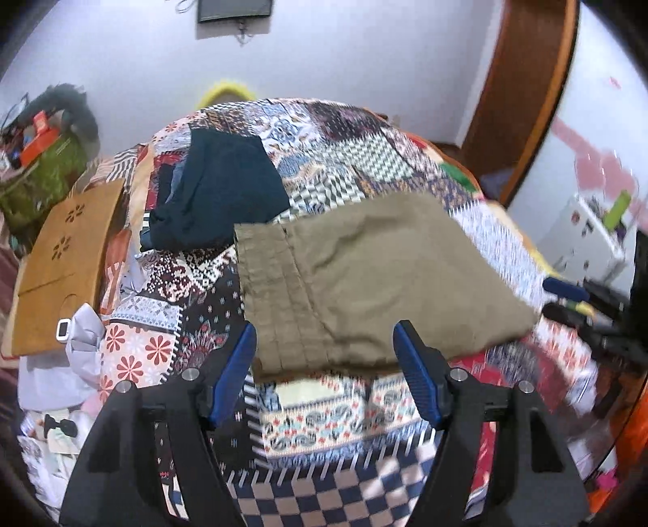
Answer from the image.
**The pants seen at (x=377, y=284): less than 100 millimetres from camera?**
No.

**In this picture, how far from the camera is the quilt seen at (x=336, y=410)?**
Approx. 153 millimetres.

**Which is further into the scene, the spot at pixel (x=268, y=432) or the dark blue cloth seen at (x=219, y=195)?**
The dark blue cloth seen at (x=219, y=195).

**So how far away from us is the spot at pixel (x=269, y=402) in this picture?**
Approx. 159 millimetres.

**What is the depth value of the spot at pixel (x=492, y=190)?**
Approx. 1481 millimetres.

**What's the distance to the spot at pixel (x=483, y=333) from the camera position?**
Approx. 206 millimetres.

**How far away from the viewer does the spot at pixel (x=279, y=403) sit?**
Approx. 158 millimetres.

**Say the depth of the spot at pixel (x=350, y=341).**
Approx. 180 millimetres.

